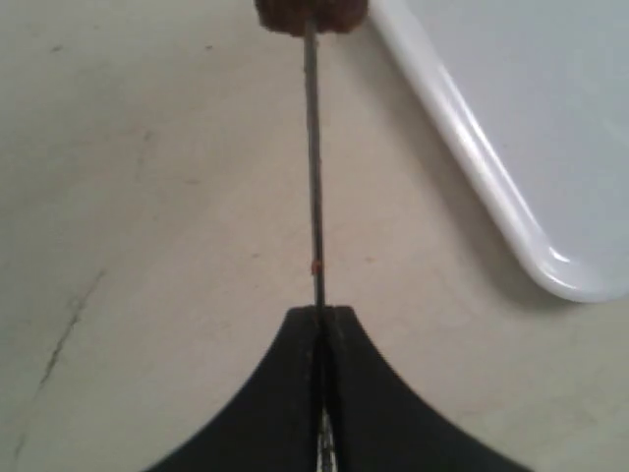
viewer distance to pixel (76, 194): 23.4 centimetres.
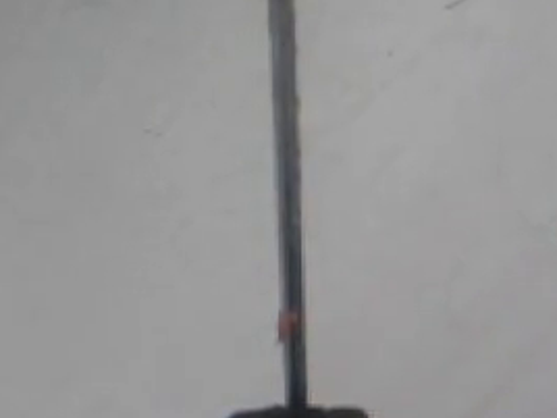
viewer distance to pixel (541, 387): 22.3 centimetres.
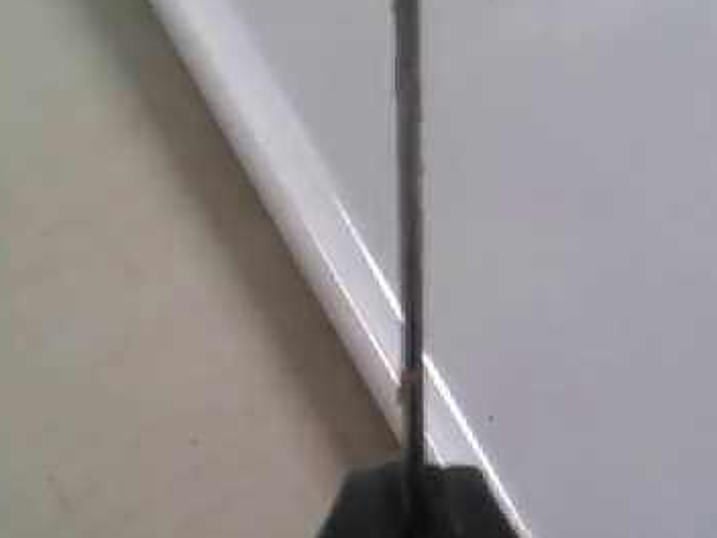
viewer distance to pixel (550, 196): 25.9 centimetres.
